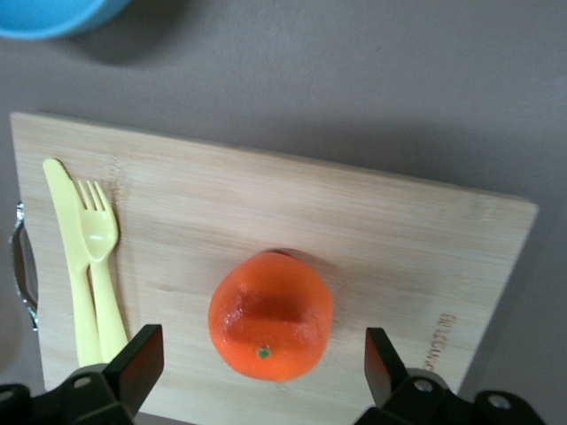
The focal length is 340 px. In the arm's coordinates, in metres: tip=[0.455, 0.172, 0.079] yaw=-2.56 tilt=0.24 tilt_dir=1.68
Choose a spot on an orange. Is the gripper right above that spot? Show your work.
Orange: at (270, 309)
Where the gripper would land: (271, 319)
Offset right in the image ≈ 0.000 m
Offset up in the image ≈ 0.005 m
Image right, in the arm's axes = (cos(yaw), sin(yaw)) = (cos(-2.56), sin(-2.56)) = (-0.836, -0.549)
Image up, in the arm's axes = (-sin(yaw), cos(yaw)) = (0.549, -0.836)
Move = offset right × image right + offset up × image up = 0.000 × (-0.836, -0.549) + 0.005 × (0.549, -0.836) = (0.003, -0.004) m
Target = tip + move = (0.455, 0.172) + (0.003, -0.004) = (0.458, 0.168) m
Length of the move = √(0.003² + (-0.004)²) = 0.005 m
Lined up (within 0.02 m)? 0.005 < 0.02, so yes
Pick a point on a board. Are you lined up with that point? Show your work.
Board: at (414, 256)
Where the gripper would land: (271, 319)
Offset right in the image ≈ 0.085 m
Offset up in the image ≈ 0.017 m
Image right, in the arm's axes = (cos(yaw), sin(yaw)) = (cos(-2.56), sin(-2.56)) = (-0.836, -0.549)
Image up, in the arm's axes = (-sin(yaw), cos(yaw)) = (0.549, -0.836)
Move = offset right × image right + offset up × image up = 0.085 × (-0.836, -0.549) + 0.017 × (0.549, -0.836) = (-0.062, -0.061) m
Target = tip + move = (0.455, 0.172) + (-0.062, -0.061) = (0.393, 0.111) m
Length of the move = √((-0.062)² + (-0.061)²) = 0.087 m
Lined up (within 0.02 m)? 0.087 ≥ 0.02, so no
